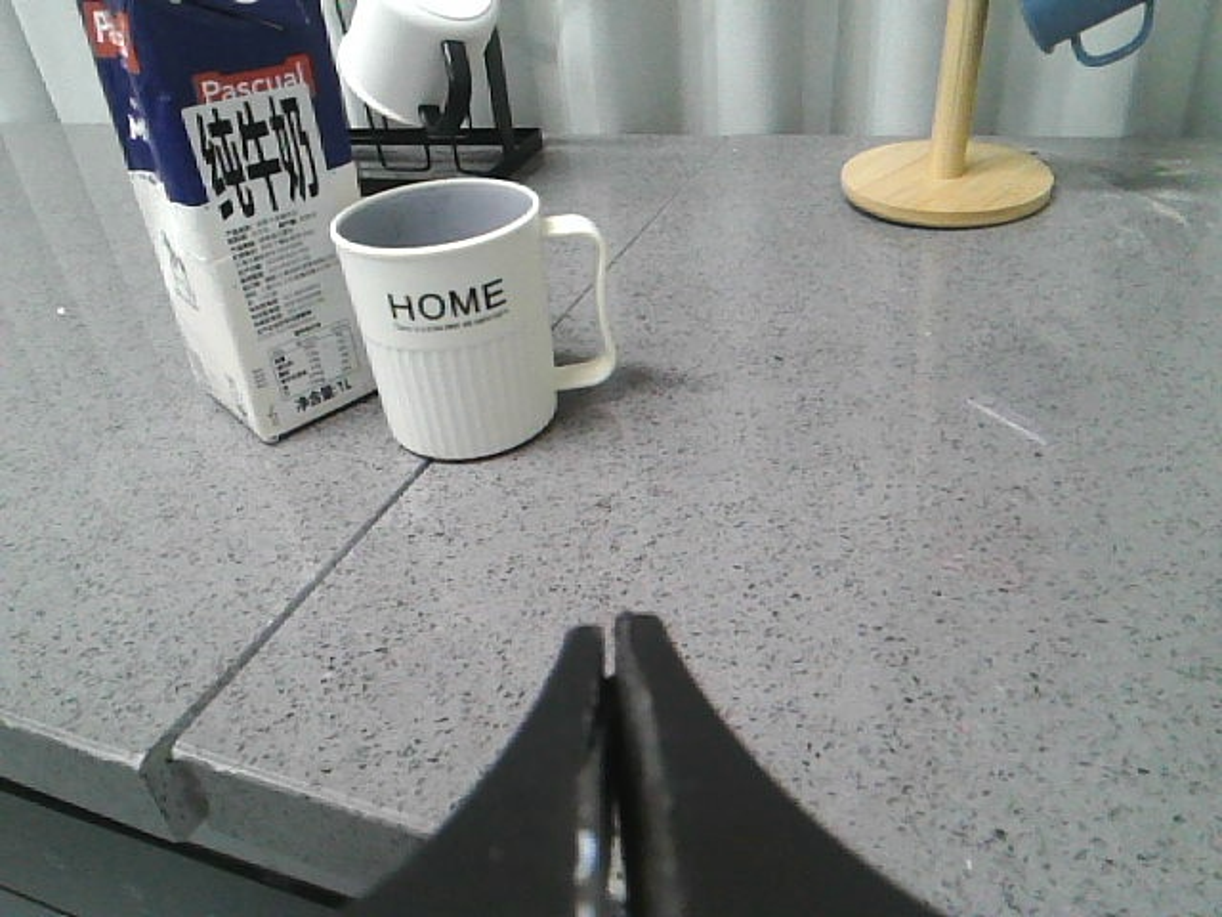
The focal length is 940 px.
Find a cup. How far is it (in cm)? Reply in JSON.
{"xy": [463, 316], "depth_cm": 35.7}
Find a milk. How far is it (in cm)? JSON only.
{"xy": [239, 230], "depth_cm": 37.4}
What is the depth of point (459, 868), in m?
0.066
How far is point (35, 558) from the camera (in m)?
0.364
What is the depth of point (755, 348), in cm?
45.6
